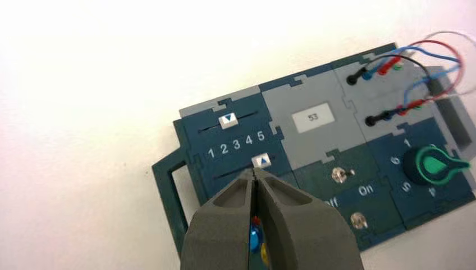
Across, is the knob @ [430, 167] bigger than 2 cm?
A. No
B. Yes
B
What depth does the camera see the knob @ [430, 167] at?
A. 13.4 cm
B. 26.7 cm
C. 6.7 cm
B
